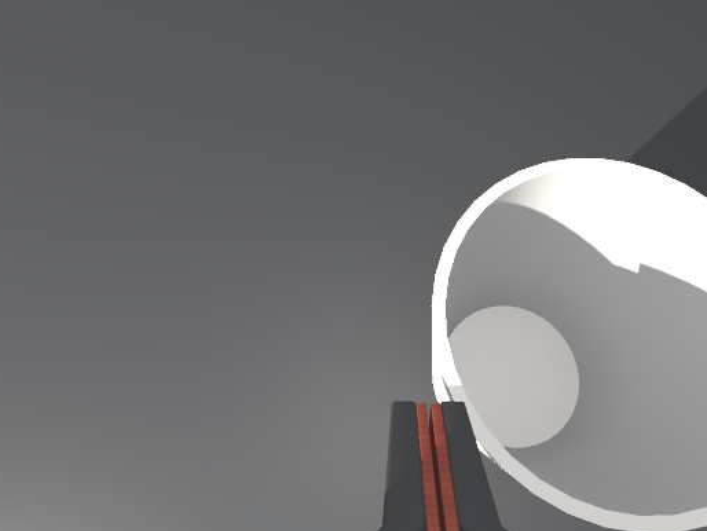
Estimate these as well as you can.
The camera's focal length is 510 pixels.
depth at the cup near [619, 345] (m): 0.167
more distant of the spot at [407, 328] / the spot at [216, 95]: spot at [216, 95]
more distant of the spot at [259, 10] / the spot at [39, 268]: spot at [259, 10]
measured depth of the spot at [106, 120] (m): 0.235
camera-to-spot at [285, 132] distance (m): 0.232
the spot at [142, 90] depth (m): 0.240
